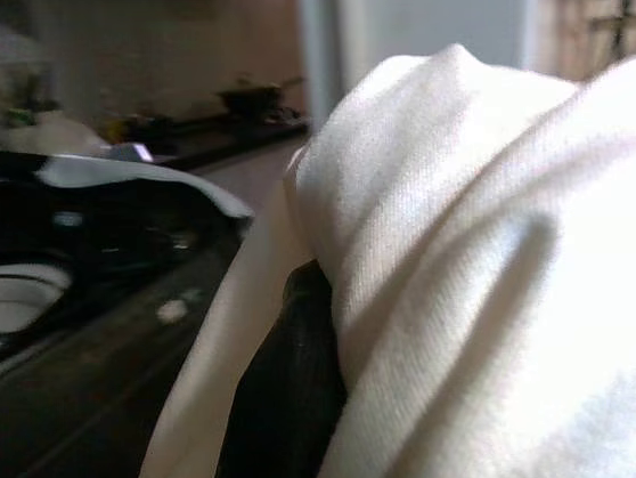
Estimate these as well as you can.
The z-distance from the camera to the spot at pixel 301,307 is 0.069 m.
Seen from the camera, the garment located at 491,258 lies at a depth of 0.056 m.
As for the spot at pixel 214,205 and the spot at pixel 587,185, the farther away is the spot at pixel 214,205.
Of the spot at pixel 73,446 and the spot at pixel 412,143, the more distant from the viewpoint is the spot at pixel 73,446.
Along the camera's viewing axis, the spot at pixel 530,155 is 0.060 m out.
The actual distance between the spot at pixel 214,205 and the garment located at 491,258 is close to 0.383 m.
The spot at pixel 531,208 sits 0.055 m from the camera.
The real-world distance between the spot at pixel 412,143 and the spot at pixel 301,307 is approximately 0.031 m.
